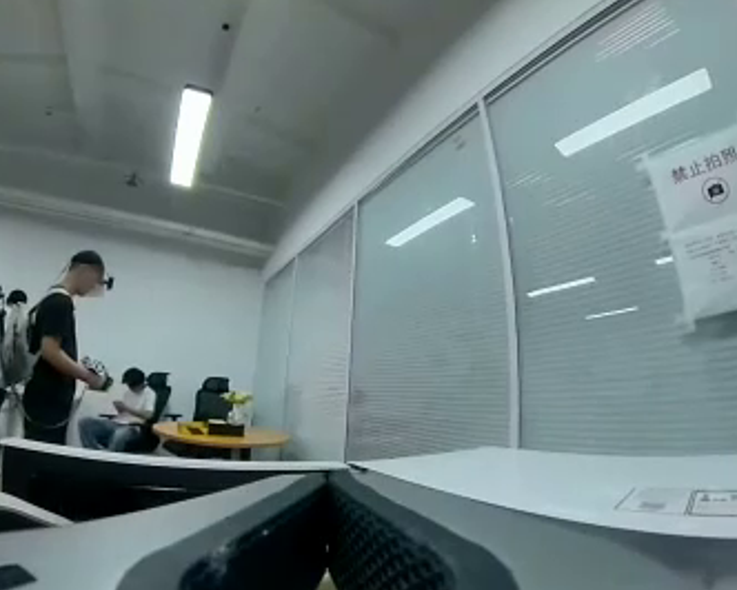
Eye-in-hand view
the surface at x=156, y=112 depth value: 267 centimetres
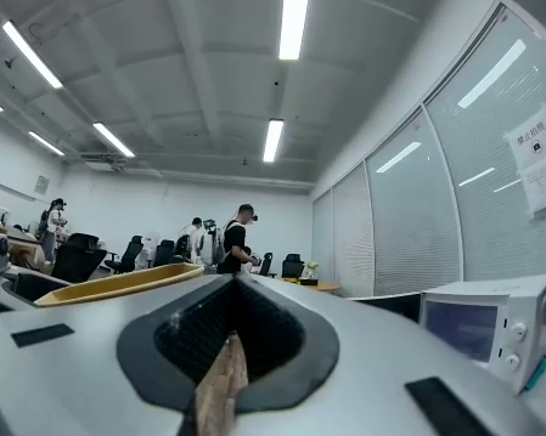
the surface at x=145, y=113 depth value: 269 centimetres
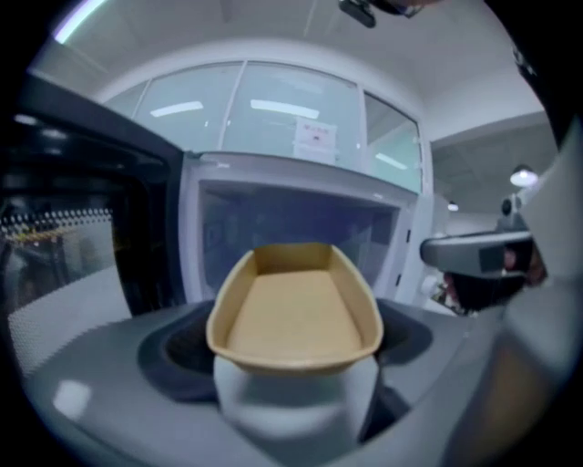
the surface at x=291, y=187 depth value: 15 centimetres
